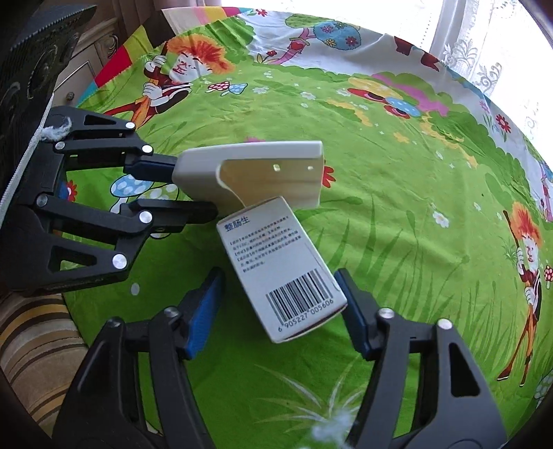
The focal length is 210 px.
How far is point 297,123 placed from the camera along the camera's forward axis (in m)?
0.209

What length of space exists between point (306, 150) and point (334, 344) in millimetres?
115

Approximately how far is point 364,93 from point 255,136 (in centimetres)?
18.3

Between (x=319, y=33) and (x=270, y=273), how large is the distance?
448 millimetres

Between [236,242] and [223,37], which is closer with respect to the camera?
[236,242]

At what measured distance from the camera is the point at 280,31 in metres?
0.316

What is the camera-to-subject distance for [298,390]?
97 millimetres

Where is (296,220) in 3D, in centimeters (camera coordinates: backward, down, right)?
(-10.8, 0.3, 0.8)

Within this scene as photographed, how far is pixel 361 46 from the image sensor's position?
0.293 m

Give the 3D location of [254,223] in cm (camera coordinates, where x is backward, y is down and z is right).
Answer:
(-10.8, 0.4, -1.3)

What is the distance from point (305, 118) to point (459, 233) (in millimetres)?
197

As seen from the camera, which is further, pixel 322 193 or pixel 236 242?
pixel 322 193

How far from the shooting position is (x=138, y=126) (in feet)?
0.728

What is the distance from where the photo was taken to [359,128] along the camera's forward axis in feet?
0.681

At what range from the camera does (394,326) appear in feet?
0.221

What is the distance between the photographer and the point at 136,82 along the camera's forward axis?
0.732 ft

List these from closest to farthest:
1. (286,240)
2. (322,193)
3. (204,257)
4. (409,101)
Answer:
(286,240), (204,257), (322,193), (409,101)
